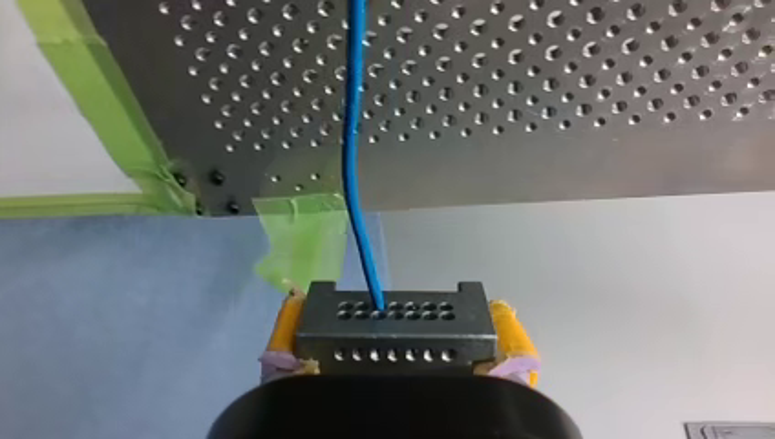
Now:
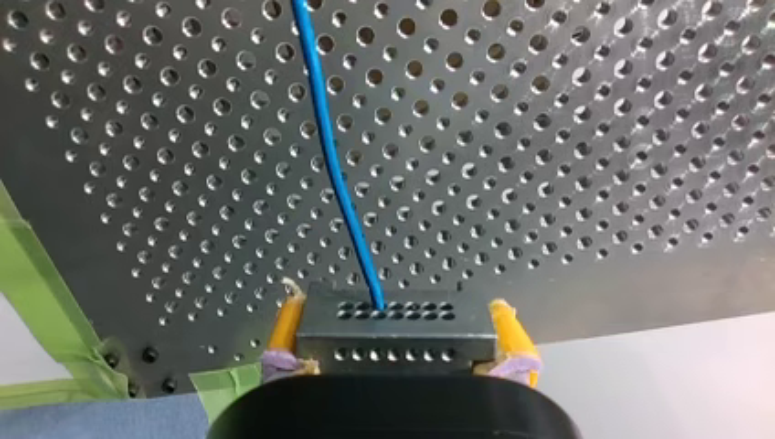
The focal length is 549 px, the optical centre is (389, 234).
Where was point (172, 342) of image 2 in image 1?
[238, 168]
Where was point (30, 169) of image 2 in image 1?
out of view
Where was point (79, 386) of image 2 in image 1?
[147, 201]
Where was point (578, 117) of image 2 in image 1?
out of view
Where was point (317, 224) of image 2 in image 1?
[388, 63]
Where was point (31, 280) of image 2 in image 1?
[104, 97]
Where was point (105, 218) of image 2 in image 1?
[176, 40]
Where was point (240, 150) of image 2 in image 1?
out of view
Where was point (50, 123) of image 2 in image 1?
out of view
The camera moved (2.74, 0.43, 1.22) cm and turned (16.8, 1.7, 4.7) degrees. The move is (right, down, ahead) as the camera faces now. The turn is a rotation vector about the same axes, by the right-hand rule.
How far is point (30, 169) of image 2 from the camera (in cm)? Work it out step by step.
In image 1: out of view, so can't triangulate
Estimated depth ≈ 30.3 cm
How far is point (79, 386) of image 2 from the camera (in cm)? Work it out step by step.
In image 1: (147, 201)
Lens distortion: small
Corrected for the turn = (147, 201) rotated by (-16.8, -1.7, -4.7) degrees = (124, 387)
Parallax in x = 124 - 79 = 45 px
Pixels from centre = 124 - 389 = -265 px
Depth = (focal length × move right - pixels from centre × move ahead) / parallax = (549 × 2.74 - (-265) × 1.22) / 45 = (1504.26 - (-323.3)) / 45 = 1827.56 / 45 = 40.6 cm
